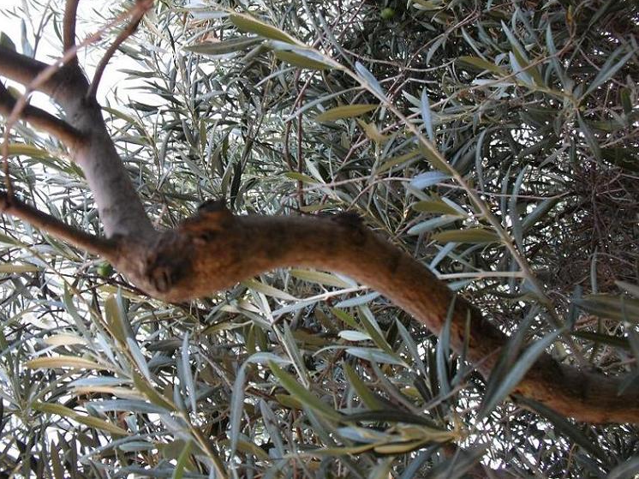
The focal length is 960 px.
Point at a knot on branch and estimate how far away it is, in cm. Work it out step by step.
Pixel: (208, 222)
Endpoints: (187, 234), (228, 209)
Span in the image = √((228 - 187)² + (234 - 209)²) = 48 px
True span ≈ 2.9 cm
Distance from the camera = focal length · true span / span in the image = 960 · 2.9 / 48 = 58.0 cm
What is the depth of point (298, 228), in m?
0.63
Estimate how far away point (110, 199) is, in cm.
63.4
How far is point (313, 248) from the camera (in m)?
0.64
